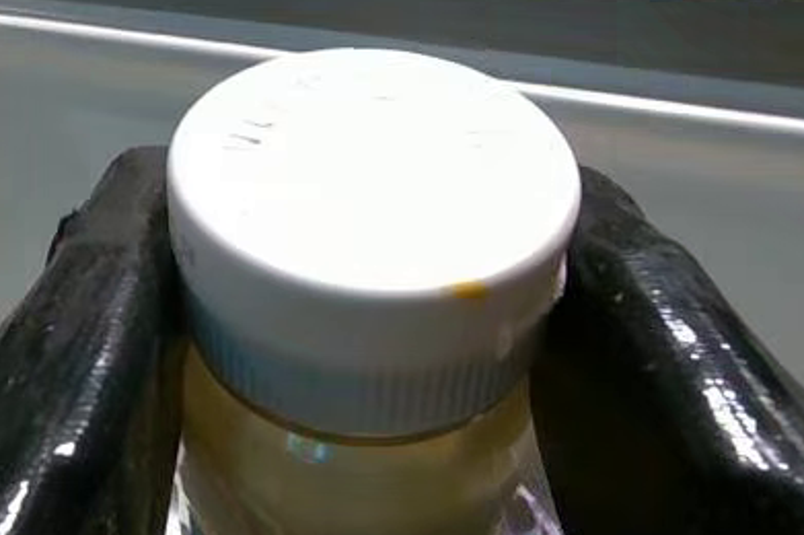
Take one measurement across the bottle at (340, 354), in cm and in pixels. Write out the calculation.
Actual span ≈ 3.0 cm
Edge pixels: (188, 354), (529, 354)
Span in pixels = 529 − 188 = 341 px
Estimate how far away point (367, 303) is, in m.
0.061
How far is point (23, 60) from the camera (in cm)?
25.4
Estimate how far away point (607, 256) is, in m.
0.071
